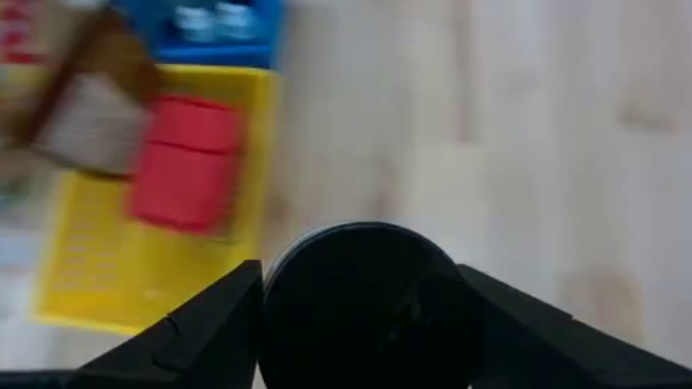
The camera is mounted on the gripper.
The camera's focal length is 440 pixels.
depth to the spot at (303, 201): 0.281 m
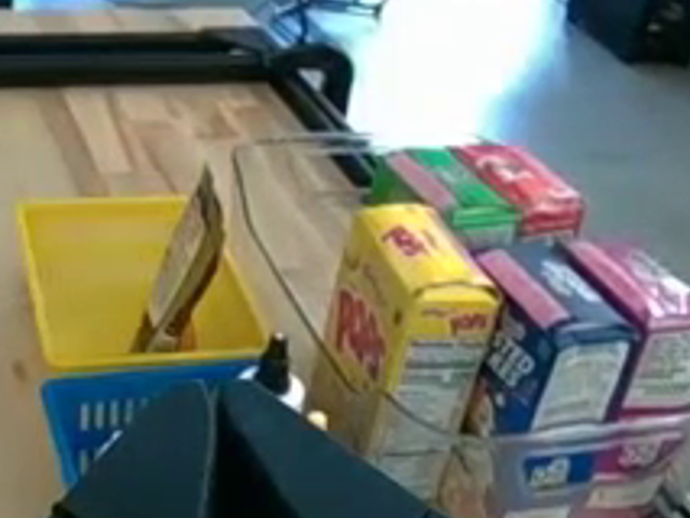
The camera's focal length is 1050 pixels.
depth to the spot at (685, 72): 3.596 m
